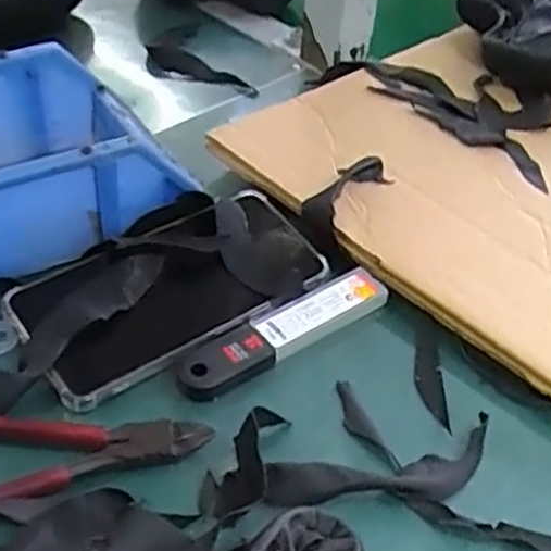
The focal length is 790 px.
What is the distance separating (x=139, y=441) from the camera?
364mm

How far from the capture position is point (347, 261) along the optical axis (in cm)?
45.8

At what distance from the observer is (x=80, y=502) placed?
337 millimetres

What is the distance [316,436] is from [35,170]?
19.3 centimetres

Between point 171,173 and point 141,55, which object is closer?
point 171,173

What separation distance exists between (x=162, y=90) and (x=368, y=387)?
334 mm

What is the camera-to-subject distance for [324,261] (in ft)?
1.494

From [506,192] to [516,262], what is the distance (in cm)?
7.0

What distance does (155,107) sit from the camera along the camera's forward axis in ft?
2.072

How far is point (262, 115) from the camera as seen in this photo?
1.806 feet

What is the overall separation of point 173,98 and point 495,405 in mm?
363

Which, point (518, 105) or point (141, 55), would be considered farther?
point (141, 55)

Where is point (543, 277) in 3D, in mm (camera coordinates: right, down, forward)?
(156, 2, 453)

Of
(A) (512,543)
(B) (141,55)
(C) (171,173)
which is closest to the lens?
(A) (512,543)

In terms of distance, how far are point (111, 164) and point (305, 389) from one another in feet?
0.519

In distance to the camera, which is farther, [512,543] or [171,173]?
[171,173]

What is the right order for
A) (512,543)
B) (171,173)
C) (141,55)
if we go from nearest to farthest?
(512,543) → (171,173) → (141,55)

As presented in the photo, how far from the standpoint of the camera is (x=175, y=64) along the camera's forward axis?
0.624m

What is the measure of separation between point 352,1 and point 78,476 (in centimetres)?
41.3

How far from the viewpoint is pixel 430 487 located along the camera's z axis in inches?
14.08

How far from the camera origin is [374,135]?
55.6cm

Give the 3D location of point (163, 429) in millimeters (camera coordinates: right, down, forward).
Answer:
(-53, 73, 369)

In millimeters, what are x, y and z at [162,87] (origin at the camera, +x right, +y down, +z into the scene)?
(-89, -148, 631)
